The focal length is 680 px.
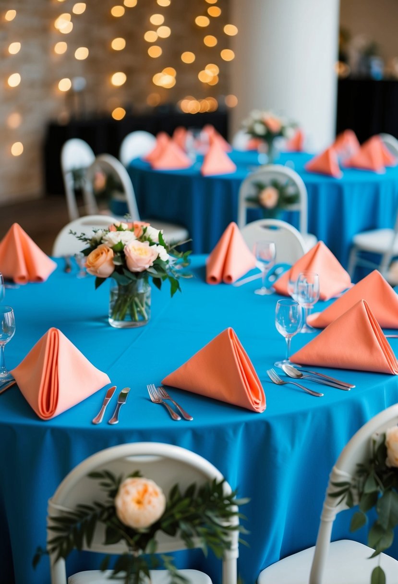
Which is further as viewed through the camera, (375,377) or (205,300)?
(205,300)

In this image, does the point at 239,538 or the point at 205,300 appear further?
the point at 205,300

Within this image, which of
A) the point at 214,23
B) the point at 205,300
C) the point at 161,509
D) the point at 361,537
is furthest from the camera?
the point at 214,23

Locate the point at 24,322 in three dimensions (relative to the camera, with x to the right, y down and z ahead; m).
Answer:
(-0.57, 0.10, 2.22)

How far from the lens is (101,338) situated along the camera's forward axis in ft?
6.88

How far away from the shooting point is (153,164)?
4.91 m

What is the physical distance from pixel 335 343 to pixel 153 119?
776cm

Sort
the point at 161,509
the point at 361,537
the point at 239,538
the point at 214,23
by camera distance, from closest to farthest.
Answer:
1. the point at 161,509
2. the point at 239,538
3. the point at 361,537
4. the point at 214,23

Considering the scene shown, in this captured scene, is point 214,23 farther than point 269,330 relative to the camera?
Yes

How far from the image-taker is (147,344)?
2.04 m

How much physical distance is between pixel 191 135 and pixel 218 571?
4.34 m

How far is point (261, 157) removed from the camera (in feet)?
17.8

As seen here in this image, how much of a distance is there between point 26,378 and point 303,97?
5532 millimetres

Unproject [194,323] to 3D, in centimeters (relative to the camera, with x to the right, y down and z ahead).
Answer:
(-2, 10, 222)

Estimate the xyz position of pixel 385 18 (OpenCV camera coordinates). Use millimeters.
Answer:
(3000, -4385, 10992)

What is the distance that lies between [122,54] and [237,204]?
6.02 m

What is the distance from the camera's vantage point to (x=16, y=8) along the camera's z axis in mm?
7691

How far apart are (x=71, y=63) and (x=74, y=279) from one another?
687cm

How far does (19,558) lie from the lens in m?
1.70

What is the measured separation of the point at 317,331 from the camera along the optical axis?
84.7 inches

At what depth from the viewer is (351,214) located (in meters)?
4.46

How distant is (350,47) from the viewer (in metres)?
11.1

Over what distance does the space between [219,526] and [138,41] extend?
9.64m
